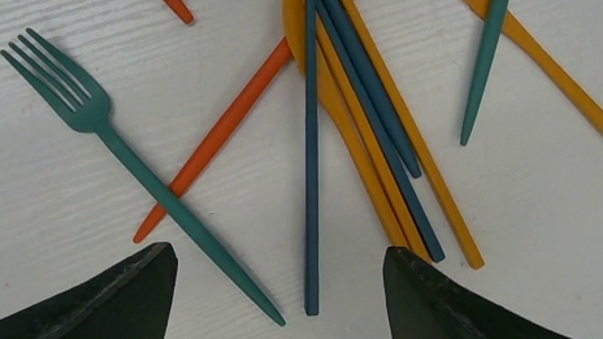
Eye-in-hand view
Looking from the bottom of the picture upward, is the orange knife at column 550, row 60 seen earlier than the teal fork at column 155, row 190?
no

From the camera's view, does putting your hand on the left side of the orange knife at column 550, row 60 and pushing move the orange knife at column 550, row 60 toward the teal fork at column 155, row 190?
no

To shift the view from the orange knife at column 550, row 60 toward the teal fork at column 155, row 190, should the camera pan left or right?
left

